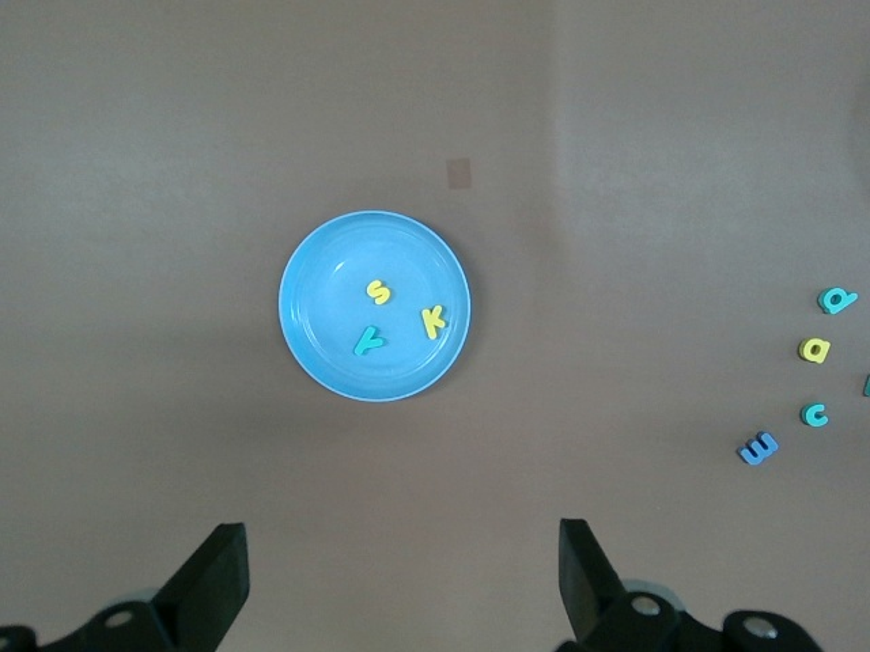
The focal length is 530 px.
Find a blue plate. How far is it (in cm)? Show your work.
Location: (367, 281)
Endpoints: (279, 306), (469, 306)
Size in the image = 469 - 279 = 190 px
True size ~ 19.7 cm
Depth = focal length * true size / size in the image = 530 * 19.7 / 190 = 55.0 cm
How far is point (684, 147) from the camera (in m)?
0.532
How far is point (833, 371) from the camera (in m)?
0.563
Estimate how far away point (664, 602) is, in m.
0.105
